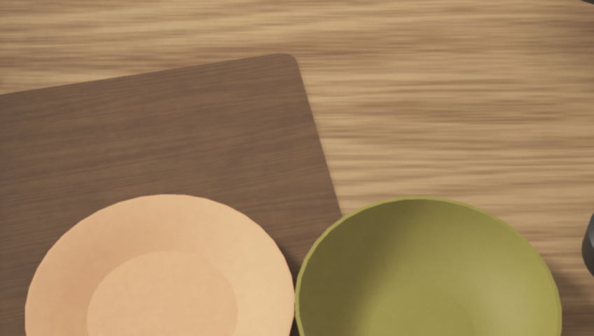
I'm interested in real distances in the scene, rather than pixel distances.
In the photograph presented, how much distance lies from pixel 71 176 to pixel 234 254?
0.541 ft

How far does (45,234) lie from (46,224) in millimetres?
10

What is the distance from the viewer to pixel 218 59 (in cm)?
103.6

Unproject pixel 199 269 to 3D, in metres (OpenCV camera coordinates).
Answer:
(-0.076, 0.080, 0.886)

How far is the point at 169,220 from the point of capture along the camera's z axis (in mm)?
903

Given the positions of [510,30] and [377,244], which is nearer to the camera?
[377,244]

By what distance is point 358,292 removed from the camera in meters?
0.869

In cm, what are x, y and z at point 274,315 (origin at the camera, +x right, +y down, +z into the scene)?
(-1.7, 11.1, 84.6)

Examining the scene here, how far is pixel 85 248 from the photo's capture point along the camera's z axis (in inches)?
34.84

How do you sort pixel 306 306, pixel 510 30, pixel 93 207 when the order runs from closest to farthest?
pixel 306 306 < pixel 93 207 < pixel 510 30

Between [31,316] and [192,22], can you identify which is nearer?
[31,316]

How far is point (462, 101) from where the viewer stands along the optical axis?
1.005 metres

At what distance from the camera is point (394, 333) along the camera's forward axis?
2.792ft

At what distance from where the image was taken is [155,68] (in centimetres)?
102.9

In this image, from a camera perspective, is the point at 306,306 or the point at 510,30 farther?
the point at 510,30

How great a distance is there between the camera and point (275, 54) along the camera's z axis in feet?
3.407

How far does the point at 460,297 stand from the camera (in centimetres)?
87.1

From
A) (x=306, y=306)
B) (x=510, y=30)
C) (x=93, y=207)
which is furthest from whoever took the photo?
(x=510, y=30)

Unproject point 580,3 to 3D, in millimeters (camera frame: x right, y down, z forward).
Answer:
(273, -158, 1085)

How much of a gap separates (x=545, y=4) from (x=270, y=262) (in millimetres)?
406

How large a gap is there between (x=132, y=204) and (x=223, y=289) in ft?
0.342

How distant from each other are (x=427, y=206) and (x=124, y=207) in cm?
24.1

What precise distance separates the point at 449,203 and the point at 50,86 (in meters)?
0.381
